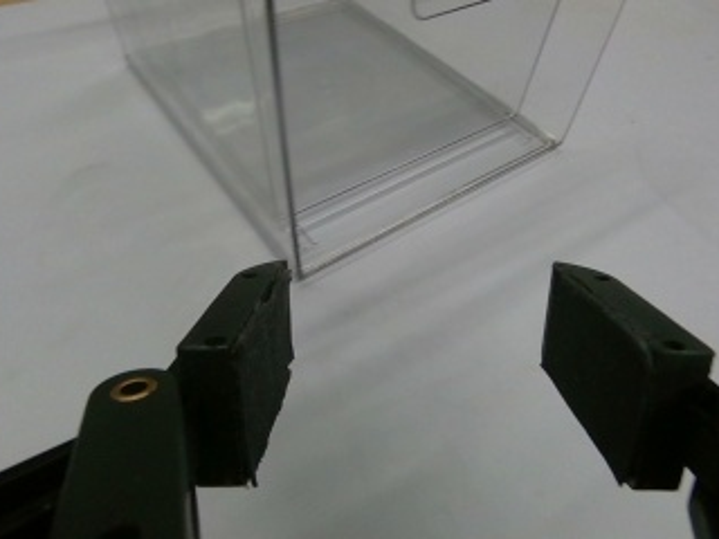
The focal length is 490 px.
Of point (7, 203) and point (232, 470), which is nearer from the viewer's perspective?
point (232, 470)

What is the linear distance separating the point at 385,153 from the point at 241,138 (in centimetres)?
8.1

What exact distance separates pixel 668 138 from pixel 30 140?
32.6cm

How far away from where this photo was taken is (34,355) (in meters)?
0.169

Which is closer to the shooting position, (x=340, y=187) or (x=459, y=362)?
(x=459, y=362)

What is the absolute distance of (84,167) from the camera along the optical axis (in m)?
0.228

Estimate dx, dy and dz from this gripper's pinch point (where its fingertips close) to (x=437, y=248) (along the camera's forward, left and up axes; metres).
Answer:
(0.091, -0.020, 0.016)

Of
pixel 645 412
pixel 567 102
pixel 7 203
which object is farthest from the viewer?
pixel 567 102

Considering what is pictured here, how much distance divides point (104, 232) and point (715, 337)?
0.246 metres

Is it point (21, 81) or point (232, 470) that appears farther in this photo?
point (21, 81)

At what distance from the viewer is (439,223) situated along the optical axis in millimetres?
213

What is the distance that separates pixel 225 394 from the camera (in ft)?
0.229

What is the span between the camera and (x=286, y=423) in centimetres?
15.7

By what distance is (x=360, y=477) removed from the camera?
5.80 inches

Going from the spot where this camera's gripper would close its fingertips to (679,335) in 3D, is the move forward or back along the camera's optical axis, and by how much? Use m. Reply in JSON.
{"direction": "back", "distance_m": 0.042}

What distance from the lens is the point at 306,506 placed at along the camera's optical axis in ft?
0.466

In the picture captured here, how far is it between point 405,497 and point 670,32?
1.187 ft

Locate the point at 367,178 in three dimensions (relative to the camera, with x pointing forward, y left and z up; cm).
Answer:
(22.9, -0.4, 4.3)

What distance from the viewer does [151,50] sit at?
23.6cm

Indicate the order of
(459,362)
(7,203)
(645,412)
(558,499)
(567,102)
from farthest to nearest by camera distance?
1. (567,102)
2. (7,203)
3. (459,362)
4. (558,499)
5. (645,412)

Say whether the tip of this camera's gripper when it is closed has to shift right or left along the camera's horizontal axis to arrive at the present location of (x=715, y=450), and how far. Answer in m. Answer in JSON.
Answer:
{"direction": "right", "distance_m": 0.035}

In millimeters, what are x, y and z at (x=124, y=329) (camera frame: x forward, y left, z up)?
(177, 84, -21)

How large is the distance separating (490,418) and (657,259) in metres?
0.109

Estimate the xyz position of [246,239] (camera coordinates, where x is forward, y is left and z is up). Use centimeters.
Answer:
(20.4, 4.7, 1.3)

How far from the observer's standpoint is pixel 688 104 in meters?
0.277

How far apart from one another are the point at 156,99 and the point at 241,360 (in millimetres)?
237

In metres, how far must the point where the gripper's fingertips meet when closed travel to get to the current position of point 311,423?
0.067
